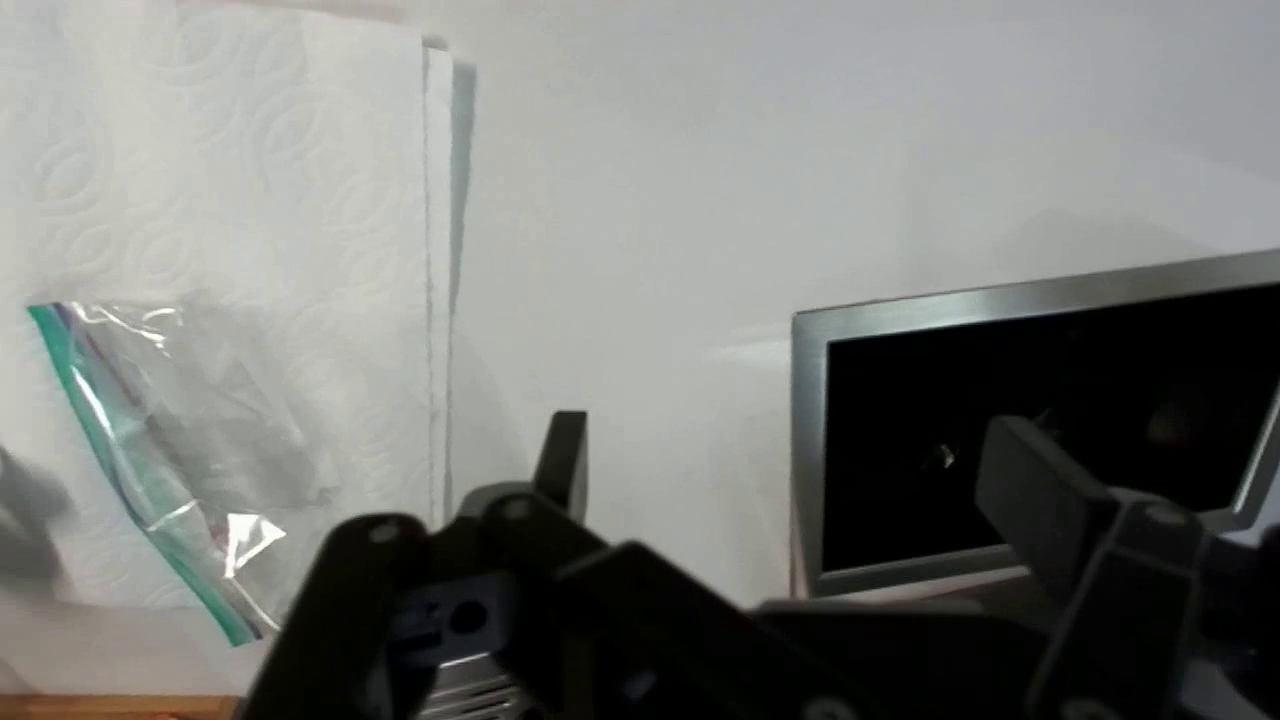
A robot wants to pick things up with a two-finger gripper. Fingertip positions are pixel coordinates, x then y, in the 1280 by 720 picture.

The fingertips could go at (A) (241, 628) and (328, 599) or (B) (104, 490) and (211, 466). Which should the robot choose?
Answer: B

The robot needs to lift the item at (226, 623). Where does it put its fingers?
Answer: [[113, 495], [203, 465]]

